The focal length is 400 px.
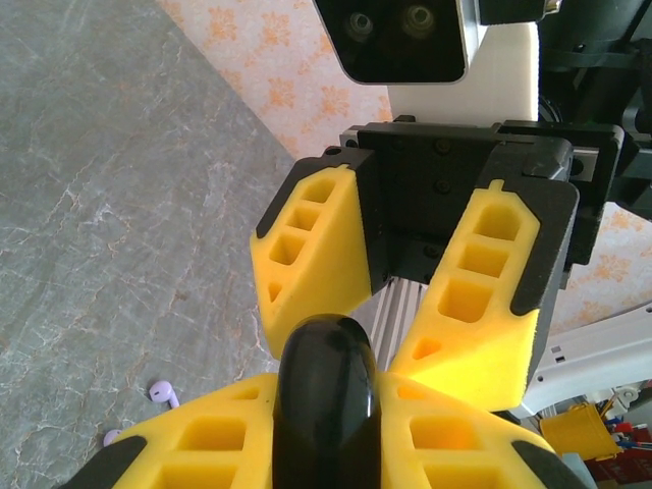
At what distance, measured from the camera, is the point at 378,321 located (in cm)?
62.8

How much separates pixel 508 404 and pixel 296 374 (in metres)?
0.063

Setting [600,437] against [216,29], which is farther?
[600,437]

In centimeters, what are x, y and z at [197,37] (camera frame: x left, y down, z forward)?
(20.8, -35.0, 66.8)

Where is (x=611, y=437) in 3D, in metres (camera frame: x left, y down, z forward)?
(-0.558, 0.369, 0.763)

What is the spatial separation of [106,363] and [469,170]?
0.285 meters

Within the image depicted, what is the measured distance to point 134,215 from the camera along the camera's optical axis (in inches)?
14.86

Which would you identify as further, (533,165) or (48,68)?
(48,68)

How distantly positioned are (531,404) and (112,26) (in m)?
0.644

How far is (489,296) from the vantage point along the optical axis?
9.7 centimetres

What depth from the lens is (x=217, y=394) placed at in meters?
0.078

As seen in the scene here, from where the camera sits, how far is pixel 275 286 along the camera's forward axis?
120 mm

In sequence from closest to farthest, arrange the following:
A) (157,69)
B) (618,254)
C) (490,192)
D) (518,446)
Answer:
(518,446) < (490,192) < (157,69) < (618,254)

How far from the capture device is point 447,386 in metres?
0.094

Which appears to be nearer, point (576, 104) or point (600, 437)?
point (576, 104)

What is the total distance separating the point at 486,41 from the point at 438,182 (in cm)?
4.7

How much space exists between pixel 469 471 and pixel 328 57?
65.6 cm

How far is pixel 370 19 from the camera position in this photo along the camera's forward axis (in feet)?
0.377

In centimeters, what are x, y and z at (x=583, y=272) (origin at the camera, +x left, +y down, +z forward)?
(-44.4, 4.6, 67.3)

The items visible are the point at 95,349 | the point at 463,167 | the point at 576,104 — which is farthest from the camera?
the point at 95,349

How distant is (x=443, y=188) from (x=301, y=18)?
573 mm

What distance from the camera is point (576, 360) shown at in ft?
1.230

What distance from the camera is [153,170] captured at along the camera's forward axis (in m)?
0.422
